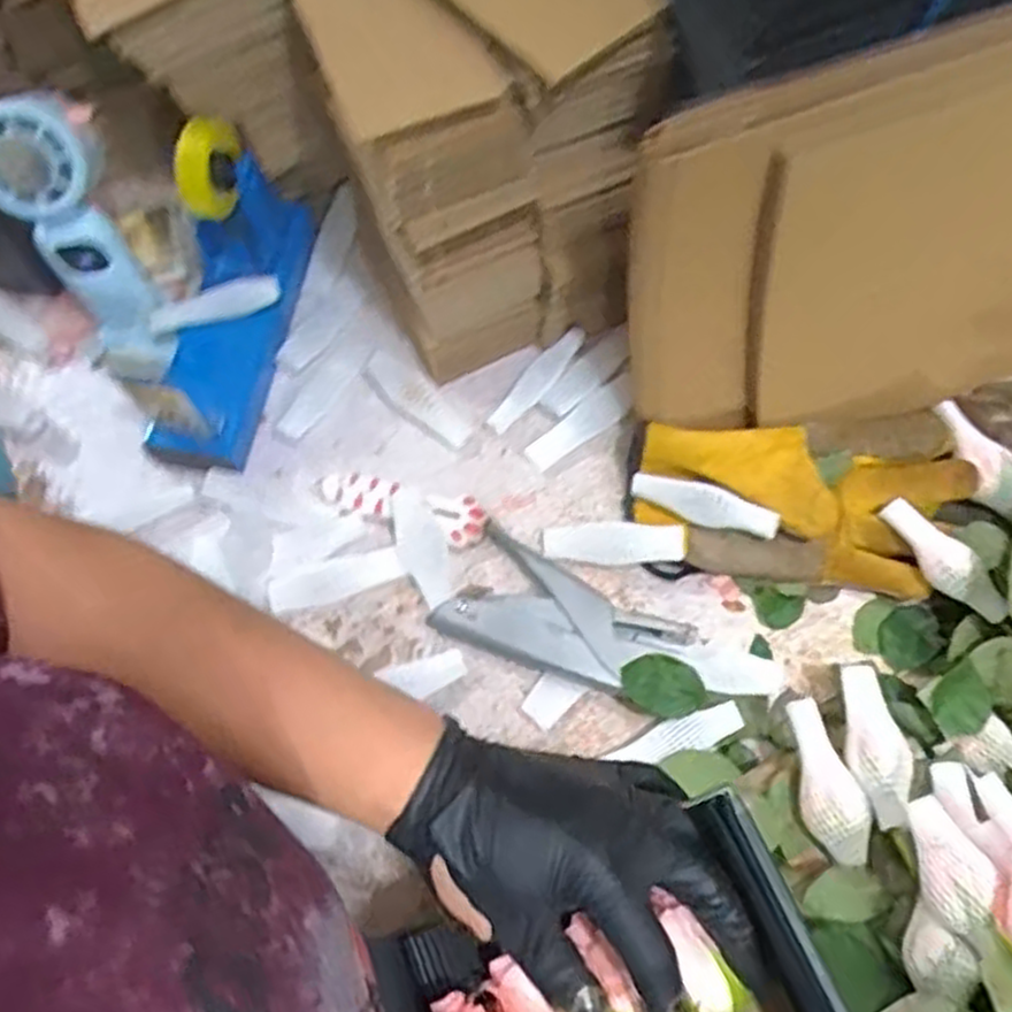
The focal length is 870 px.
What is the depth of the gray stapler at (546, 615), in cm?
53.6
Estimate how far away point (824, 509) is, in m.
0.53
